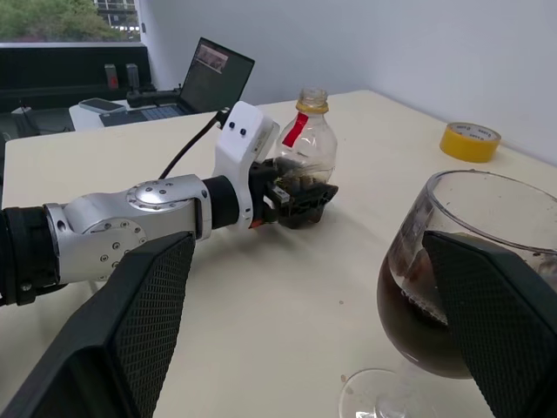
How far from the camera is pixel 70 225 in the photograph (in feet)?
0.810

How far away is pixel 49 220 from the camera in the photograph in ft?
0.803

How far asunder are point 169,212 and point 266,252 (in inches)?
5.28

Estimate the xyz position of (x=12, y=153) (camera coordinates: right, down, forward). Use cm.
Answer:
(-40.4, -8.6, 52.5)

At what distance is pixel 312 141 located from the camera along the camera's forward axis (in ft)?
1.190

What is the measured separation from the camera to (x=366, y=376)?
0.275 meters

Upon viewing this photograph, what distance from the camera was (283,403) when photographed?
254 mm

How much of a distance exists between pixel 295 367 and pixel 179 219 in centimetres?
15.5

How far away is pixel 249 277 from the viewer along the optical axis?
1.147 ft

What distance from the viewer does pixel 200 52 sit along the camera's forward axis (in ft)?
3.931

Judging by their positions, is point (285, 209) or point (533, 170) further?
point (533, 170)

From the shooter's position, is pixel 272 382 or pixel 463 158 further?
pixel 463 158

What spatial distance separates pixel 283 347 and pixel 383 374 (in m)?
0.084

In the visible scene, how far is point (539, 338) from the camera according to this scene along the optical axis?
60mm

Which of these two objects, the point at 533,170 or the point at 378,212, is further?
the point at 533,170

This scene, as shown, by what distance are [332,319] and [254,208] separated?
0.429 feet

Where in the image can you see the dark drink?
[426,323]

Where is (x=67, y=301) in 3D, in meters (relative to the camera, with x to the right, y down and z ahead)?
(-0.186, 0.084, 0.307)
